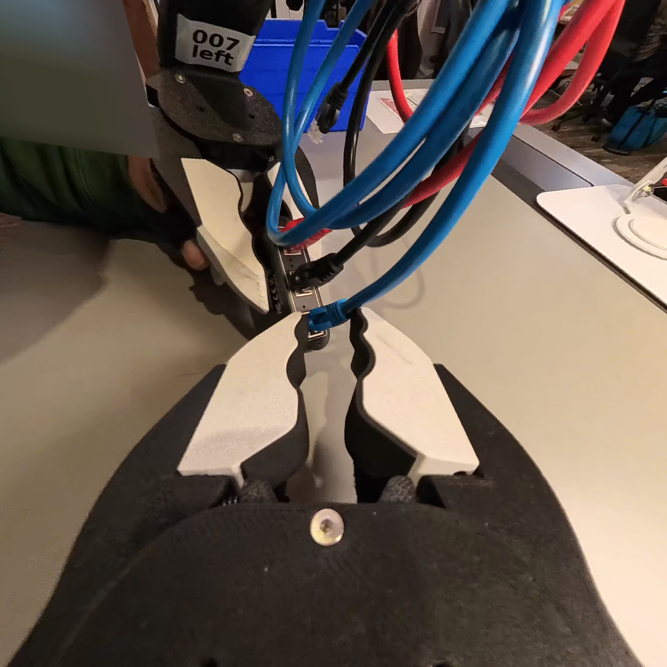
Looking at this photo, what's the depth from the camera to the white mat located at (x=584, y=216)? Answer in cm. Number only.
33.2
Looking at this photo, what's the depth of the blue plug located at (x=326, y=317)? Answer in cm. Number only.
13.7
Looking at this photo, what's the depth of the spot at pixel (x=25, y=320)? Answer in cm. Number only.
21.5
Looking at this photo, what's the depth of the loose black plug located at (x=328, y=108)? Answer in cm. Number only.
16.8
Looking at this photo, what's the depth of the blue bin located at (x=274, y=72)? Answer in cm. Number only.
38.4
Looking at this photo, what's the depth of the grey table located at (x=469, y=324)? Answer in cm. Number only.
23.2
